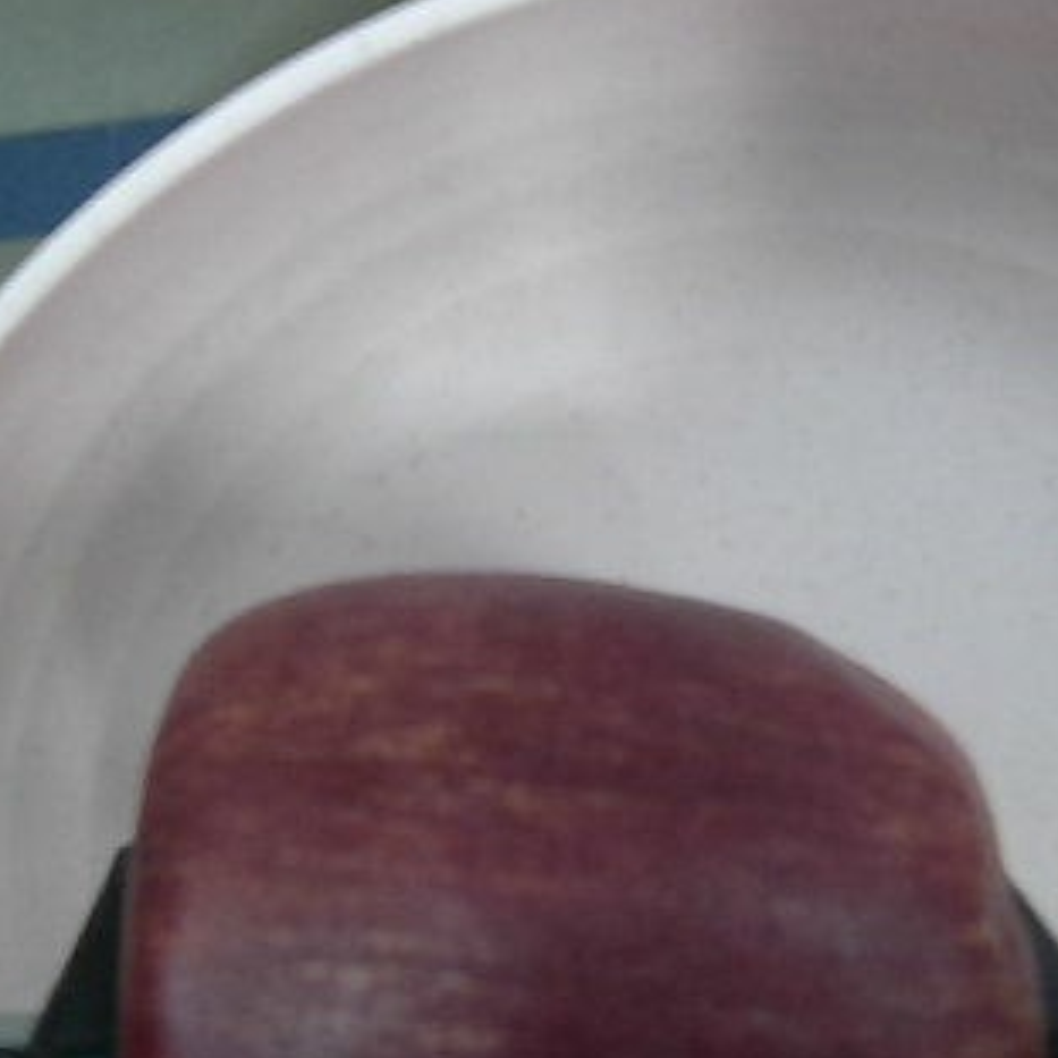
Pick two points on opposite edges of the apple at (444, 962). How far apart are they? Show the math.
Actual size ≈ 6.5 cm
Edge pixels: (124, 962), (1032, 962)
Size in pixels = 1032 − 124 = 908 px
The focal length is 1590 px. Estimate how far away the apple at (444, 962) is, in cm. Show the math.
Depth = focal length × actual size ÷ size in pixels = 1590 × 6.5 ÷ 908 = 11.4 cm
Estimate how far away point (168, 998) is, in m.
0.108
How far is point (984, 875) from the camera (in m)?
0.118
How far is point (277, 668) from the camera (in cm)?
12.2
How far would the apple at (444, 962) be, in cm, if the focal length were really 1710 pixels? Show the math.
Depth = focal length × actual size ÷ size in pixels = 1710 × 6.5 ÷ 908 = 12.2 cm
